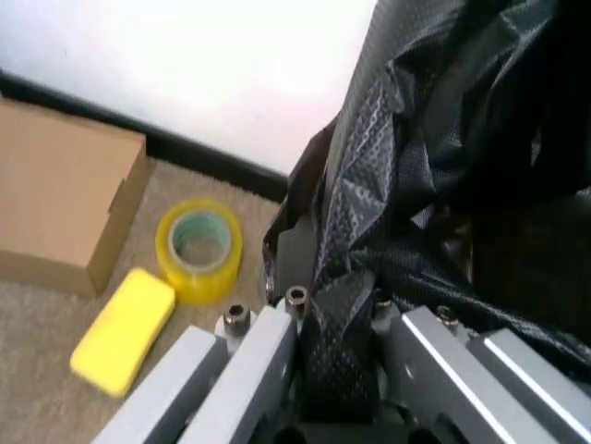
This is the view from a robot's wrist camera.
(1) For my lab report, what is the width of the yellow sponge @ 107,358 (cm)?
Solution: 6.7 centimetres or so.
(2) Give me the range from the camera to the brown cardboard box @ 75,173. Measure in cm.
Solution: 40.9 centimetres from the camera.
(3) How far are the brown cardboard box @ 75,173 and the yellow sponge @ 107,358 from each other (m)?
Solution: It's about 0.204 metres.
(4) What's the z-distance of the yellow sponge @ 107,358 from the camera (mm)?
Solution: Somewhere near 334 millimetres.
